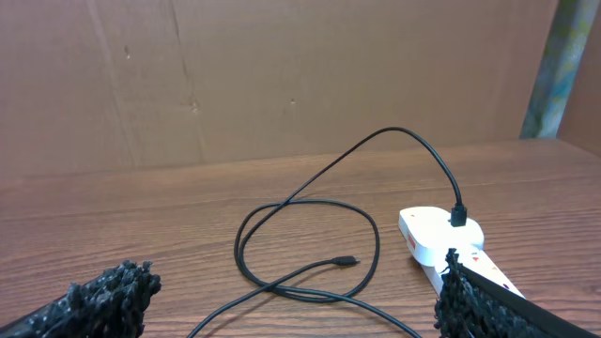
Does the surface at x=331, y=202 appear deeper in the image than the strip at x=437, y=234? yes
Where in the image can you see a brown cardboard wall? x=281, y=76
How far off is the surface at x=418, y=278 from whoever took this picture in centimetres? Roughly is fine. around 32 centimeters
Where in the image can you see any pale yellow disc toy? no pale yellow disc toy in this image
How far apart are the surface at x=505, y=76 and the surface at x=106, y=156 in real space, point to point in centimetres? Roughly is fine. around 82 centimeters
